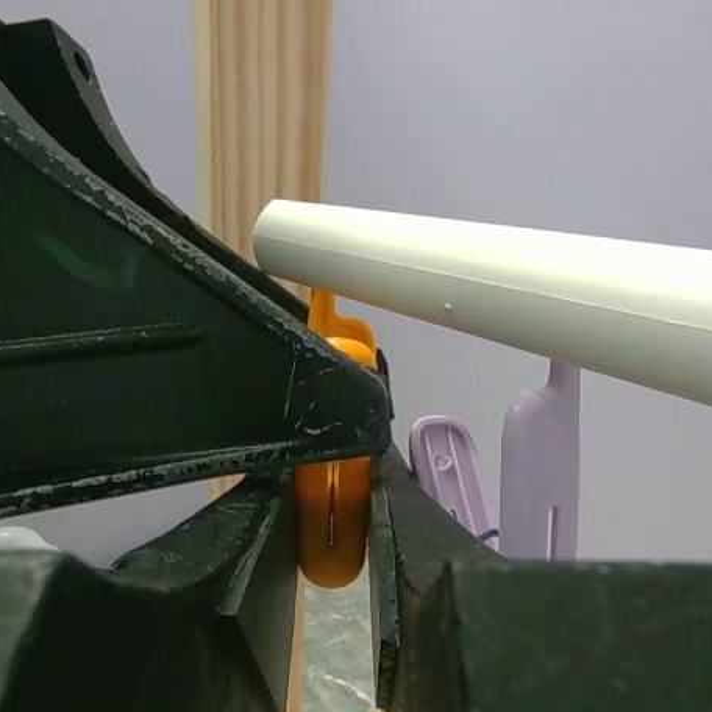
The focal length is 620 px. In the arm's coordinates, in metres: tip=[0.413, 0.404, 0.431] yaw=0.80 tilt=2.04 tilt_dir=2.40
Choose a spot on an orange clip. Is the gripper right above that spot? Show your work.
Orange clip: pixel (339, 545)
Where the gripper would land: (335, 447)
Offset right in the picture ≈ 0.003 m
Offset up in the picture ≈ -0.064 m
Picture right, in the arm's axes = (cos(yaw), sin(yaw)) = (cos(0.80), sin(0.80)) = (0.697, 0.717)
Picture up, in the arm's axes = (-sin(yaw), cos(yaw)) = (-0.717, 0.697)
Move = offset right × picture right + offset up × picture up = 0.003 × (0.697, 0.717) + (-0.064) × (-0.717, 0.697) = (0.048, -0.042) m
New position = tip + move = (0.413, 0.404) + (0.048, -0.042) = (0.461, 0.362) m
Distance to move = √(0.048² + (-0.042)²) = 0.064 m
Lined up (within 0.02 m)? 0.064 ≥ 0.02, so no
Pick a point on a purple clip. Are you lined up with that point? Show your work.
Purple clip: pixel (541, 433)
Where the gripper would land: (335, 447)
Offset right in the picture ≈ 0.033 m
Offset up in the picture ≈ -0.044 m, after correcting for the viewing angle (in raw pixels, the point is above the landing spot)
Picture right, in the arm's axes = (cos(yaw), sin(yaw)) = (cos(0.80), sin(0.80)) = (0.697, 0.717)
Picture up, in the arm's axes = (-sin(yaw), cos(yaw)) = (-0.717, 0.697)
Move = offset right × picture right + offset up × picture up = 0.033 × (0.697, 0.717) + (-0.044) × (-0.717, 0.697) = (0.055, -0.007) m
New position = tip + move = (0.413, 0.404) + (0.055, -0.007) = (0.468, 0.397) m
Distance to move = √(0.055² + (-0.007)²) = 0.055 m
Lined up (within 0.02 m)? 0.055 ≥ 0.02, so no
